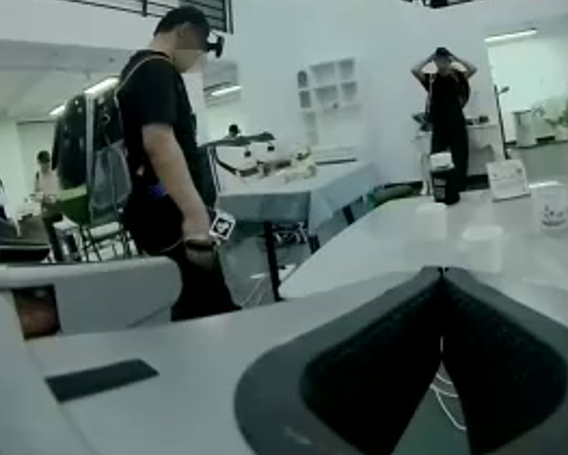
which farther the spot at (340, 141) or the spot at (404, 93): The spot at (340, 141).
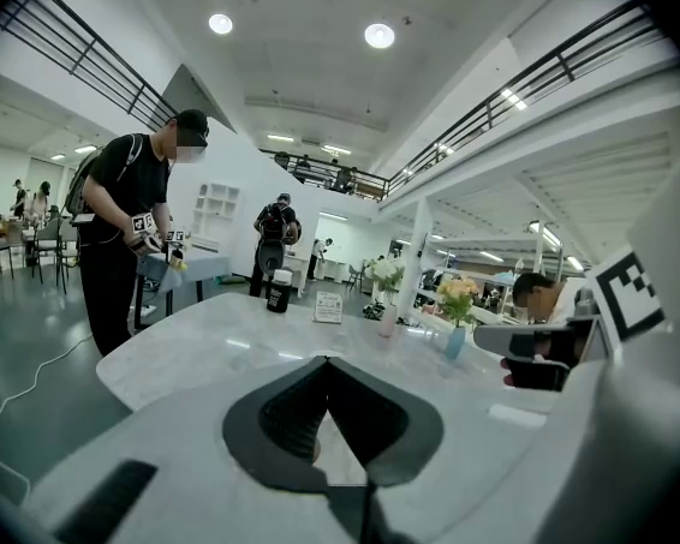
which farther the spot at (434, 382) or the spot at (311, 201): The spot at (311, 201).
